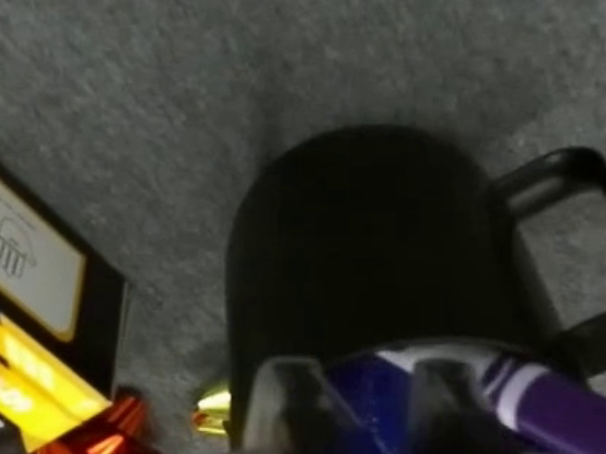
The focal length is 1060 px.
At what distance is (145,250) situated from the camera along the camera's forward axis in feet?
1.104

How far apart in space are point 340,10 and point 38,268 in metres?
0.111

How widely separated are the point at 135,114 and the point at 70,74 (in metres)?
0.022

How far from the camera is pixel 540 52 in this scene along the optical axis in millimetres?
306

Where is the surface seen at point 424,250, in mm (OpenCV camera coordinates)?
(26, 6, 239)

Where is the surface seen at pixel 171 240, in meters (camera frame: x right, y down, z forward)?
(-0.042, 0.004, 0.335)

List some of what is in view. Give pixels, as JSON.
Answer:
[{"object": "dark blue pen", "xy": [382, 411]}]

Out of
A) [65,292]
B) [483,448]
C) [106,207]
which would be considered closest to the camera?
[483,448]

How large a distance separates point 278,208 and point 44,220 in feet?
0.252

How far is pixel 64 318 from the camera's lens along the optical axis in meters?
0.297

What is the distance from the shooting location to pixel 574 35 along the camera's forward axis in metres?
0.304

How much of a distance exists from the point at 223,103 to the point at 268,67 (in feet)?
0.055

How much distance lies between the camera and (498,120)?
31.8 centimetres

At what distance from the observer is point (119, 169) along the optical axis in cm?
31.9

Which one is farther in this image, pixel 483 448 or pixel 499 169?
pixel 499 169

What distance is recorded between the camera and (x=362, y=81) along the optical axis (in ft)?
1.008

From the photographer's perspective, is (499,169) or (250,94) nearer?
(250,94)

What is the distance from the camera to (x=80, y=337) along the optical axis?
0.300 meters
